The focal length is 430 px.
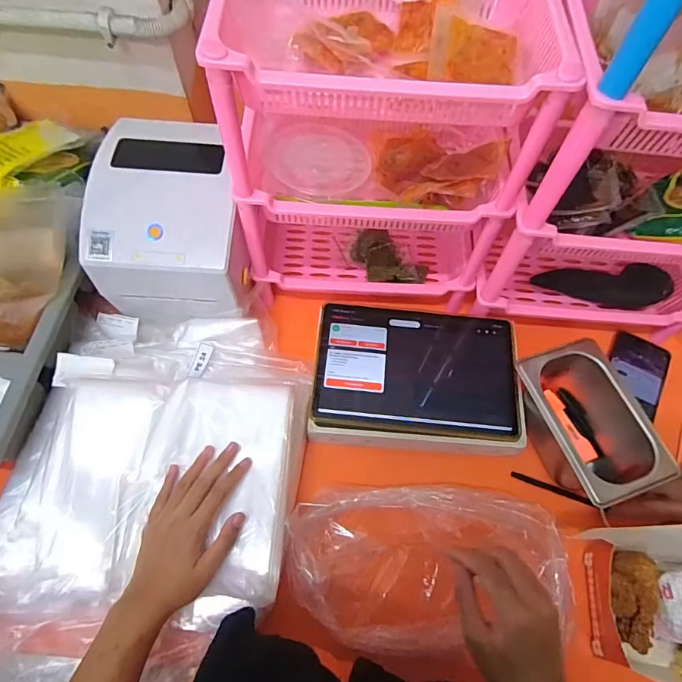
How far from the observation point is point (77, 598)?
16.27 inches

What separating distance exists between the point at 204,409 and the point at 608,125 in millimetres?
458

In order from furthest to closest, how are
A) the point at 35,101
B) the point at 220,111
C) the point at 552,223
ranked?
the point at 35,101
the point at 552,223
the point at 220,111

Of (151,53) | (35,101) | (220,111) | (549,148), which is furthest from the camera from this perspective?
(35,101)

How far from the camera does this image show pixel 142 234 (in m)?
0.502

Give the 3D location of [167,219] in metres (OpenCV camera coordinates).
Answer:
(-0.199, -0.136, 0.512)

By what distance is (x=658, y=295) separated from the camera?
2.027ft

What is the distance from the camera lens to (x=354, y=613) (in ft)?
1.480

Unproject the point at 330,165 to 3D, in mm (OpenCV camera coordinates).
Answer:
(-13, -211, 553)

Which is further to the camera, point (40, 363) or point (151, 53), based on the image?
point (151, 53)

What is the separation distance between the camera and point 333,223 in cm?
69.0

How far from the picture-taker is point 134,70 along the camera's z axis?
0.626m

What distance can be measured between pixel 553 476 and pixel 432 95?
17.28 inches

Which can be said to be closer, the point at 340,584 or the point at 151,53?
the point at 340,584

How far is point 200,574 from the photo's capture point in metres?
0.397

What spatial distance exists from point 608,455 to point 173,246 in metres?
0.578

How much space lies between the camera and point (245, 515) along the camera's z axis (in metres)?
0.424

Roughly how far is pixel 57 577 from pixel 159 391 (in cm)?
20.6

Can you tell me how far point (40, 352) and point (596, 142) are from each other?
23.52 inches

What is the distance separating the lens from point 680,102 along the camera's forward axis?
14.77 inches

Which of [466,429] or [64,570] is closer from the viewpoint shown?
[64,570]

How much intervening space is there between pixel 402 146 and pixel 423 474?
417 millimetres

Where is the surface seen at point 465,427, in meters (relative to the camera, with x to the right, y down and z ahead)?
(0.154, 0.110, 0.527)
